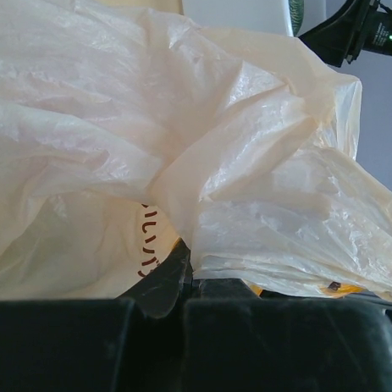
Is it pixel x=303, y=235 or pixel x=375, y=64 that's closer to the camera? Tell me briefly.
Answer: Pixel x=303, y=235 is closer to the camera.
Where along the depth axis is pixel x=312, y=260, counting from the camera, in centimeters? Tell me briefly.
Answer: 13.3 cm.
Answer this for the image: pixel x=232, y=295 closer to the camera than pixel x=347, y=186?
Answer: yes
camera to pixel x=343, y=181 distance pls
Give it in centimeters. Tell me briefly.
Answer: Roughly 15.5 cm.
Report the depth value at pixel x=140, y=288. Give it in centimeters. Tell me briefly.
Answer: Estimated at 8.5 cm.
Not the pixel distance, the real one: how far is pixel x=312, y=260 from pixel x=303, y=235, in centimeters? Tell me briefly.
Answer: Roughly 1.1 cm in a straight line.
